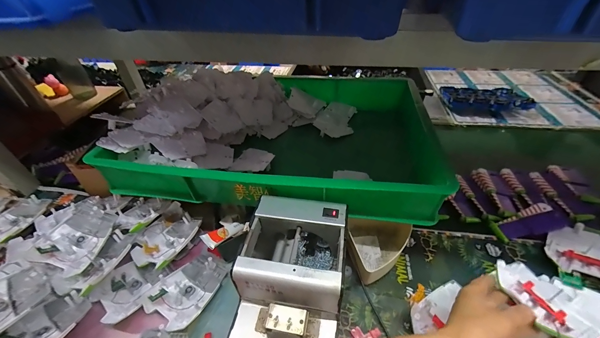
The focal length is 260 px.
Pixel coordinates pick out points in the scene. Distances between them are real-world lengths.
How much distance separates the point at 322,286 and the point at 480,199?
45.1cm

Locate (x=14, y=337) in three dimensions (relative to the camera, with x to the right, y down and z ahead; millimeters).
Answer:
(-379, 223, 340)

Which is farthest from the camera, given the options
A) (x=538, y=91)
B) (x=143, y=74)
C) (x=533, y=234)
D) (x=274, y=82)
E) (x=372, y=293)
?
(x=143, y=74)

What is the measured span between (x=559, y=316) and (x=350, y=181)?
273 mm

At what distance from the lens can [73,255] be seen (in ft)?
1.358

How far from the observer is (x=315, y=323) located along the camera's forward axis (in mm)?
298

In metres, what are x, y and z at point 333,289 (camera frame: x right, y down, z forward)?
(0.035, 0.126, 0.269)

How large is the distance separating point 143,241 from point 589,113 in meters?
1.199

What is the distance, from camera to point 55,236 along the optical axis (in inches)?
16.72

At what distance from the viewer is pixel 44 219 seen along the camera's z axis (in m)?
0.513

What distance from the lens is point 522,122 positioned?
2.380 feet

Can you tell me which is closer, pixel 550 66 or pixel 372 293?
pixel 550 66

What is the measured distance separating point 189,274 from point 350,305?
269mm

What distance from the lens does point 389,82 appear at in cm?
57.9

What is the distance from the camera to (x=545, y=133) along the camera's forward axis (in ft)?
4.332

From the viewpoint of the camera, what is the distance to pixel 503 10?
7.21 inches

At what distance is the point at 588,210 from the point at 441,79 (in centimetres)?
66.0

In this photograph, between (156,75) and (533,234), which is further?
(156,75)

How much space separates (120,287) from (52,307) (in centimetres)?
8.2

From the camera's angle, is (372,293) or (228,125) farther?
(228,125)

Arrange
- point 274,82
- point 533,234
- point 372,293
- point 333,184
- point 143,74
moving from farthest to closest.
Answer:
point 143,74
point 274,82
point 533,234
point 372,293
point 333,184

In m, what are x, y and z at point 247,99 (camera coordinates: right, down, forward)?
(-0.115, -0.150, 0.560)

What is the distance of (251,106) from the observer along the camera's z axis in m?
0.553
